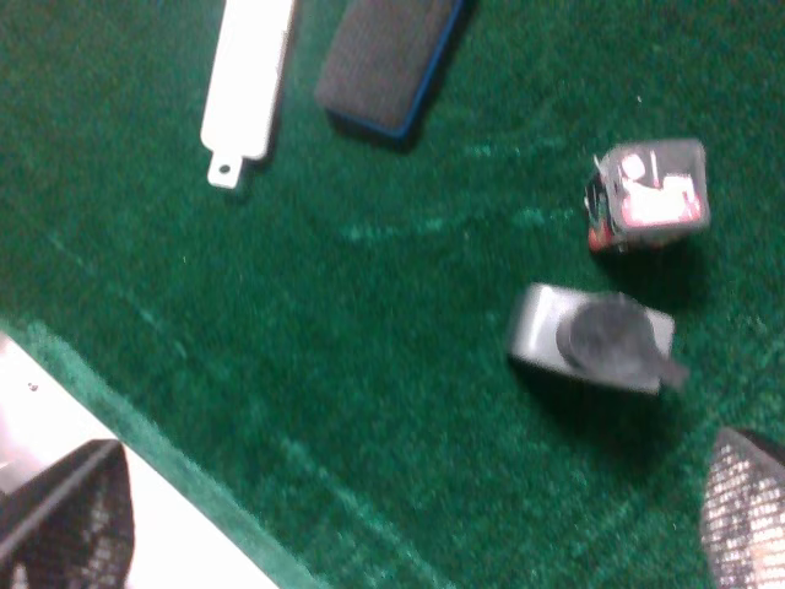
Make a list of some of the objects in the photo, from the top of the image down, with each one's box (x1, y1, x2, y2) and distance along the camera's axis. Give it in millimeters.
- white plastic strip: [201, 0, 296, 189]; 425 mm
- silver box with black knob: [507, 283, 675, 395]; 322 mm

